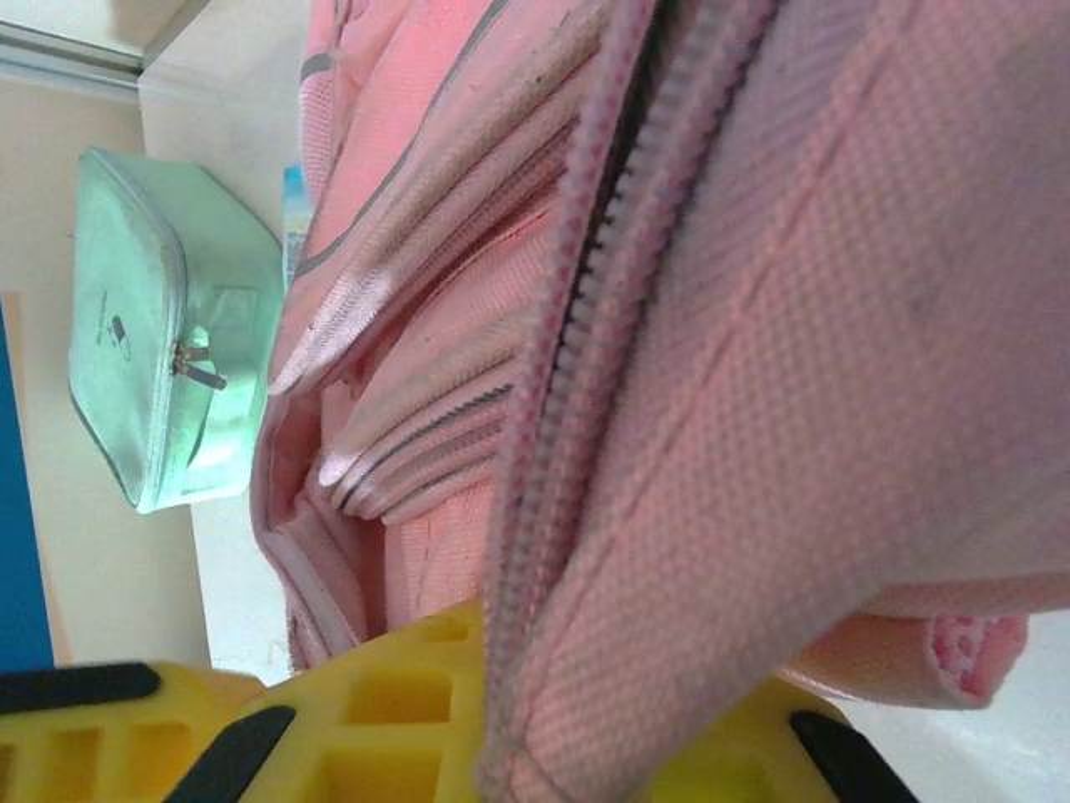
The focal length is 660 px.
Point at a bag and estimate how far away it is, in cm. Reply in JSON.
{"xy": [176, 266], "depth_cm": 44.4}
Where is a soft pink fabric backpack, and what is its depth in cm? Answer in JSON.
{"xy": [674, 355], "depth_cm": 4.8}
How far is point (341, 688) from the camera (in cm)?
6.6
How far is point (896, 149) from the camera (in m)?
0.040
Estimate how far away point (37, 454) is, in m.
0.651
